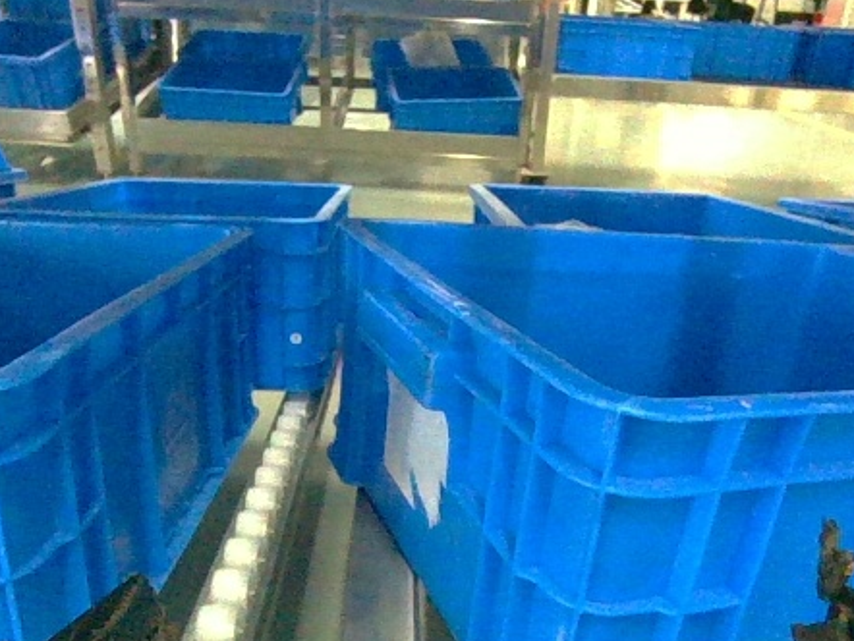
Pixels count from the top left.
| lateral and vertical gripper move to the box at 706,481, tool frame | 77 mm right, 66 mm down |
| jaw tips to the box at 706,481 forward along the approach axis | 128 mm |
